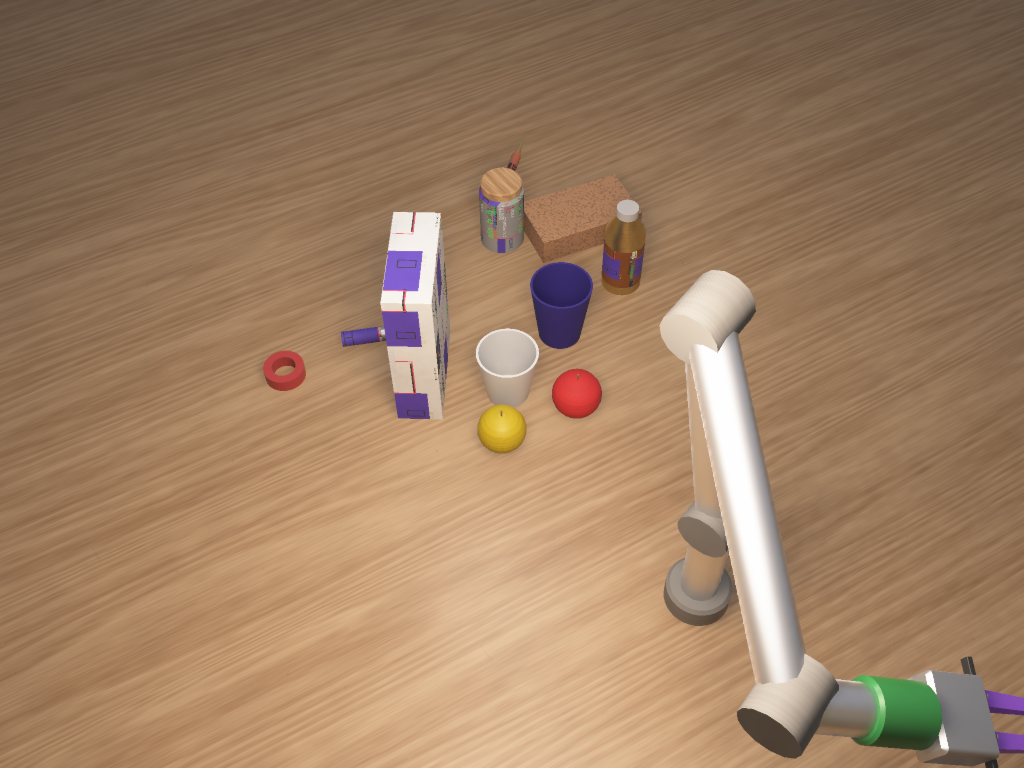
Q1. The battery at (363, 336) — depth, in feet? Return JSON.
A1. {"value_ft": 5.1}

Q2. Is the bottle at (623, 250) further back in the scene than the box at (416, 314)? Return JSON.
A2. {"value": true}

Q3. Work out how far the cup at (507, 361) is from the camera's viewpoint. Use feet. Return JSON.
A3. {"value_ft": 4.9}

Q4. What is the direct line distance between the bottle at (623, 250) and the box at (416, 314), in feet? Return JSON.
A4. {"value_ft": 1.2}

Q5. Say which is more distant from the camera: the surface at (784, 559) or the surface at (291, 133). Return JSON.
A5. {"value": "surface at (291, 133)"}

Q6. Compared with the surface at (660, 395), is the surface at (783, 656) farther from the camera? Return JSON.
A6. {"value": false}

